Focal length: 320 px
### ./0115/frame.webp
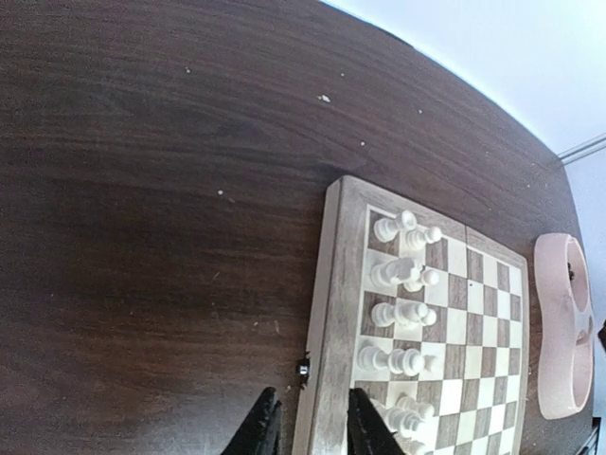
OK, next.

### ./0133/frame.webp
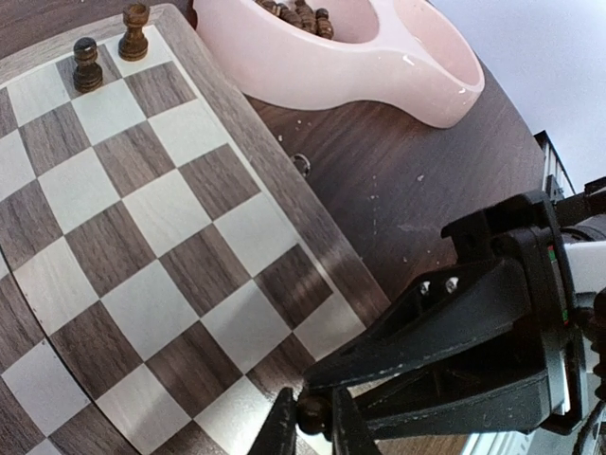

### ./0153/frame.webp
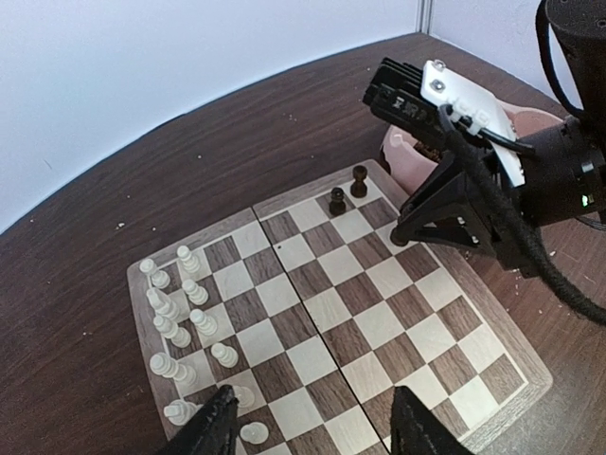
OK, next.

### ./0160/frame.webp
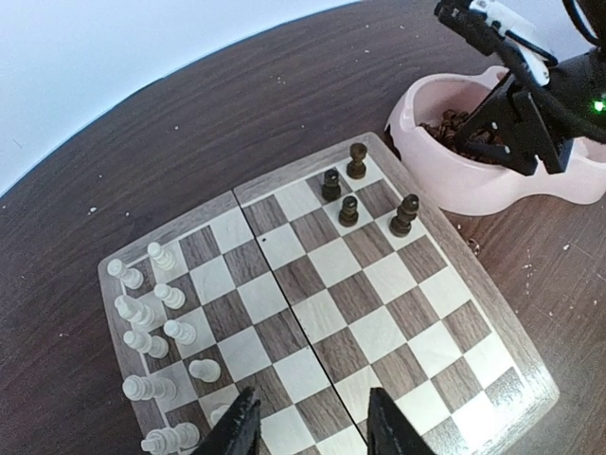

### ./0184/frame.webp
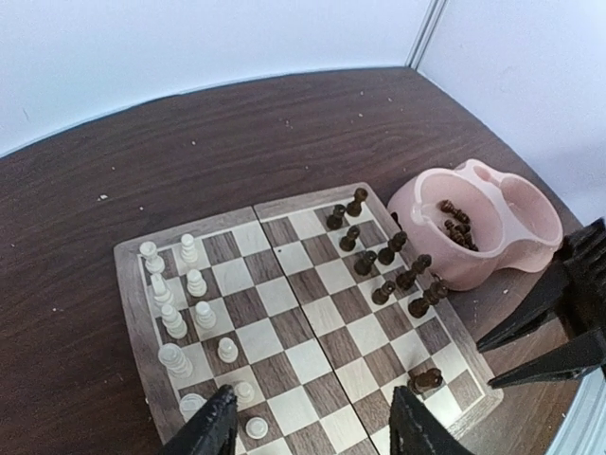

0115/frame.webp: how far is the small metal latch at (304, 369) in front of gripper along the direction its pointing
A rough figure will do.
8 cm
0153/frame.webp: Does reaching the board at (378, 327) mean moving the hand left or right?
right
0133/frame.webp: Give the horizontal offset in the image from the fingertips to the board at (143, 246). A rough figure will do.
left by 7 cm
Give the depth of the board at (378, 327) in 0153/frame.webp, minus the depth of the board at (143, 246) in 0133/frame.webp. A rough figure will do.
11 cm
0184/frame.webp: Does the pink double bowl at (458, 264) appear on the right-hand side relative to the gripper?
yes
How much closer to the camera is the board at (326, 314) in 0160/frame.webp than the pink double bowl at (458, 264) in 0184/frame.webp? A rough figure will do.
10 cm
